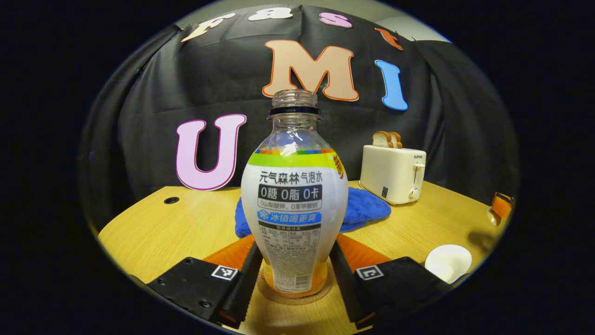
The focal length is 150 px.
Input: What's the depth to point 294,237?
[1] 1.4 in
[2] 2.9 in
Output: [2]
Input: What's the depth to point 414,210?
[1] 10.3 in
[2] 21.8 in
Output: [1]
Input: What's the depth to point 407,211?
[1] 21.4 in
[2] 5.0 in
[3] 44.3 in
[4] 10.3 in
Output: [4]
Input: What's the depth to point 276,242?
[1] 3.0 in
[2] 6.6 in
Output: [1]
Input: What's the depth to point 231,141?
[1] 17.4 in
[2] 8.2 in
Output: [1]
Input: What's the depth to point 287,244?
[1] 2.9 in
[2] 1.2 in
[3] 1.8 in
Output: [1]
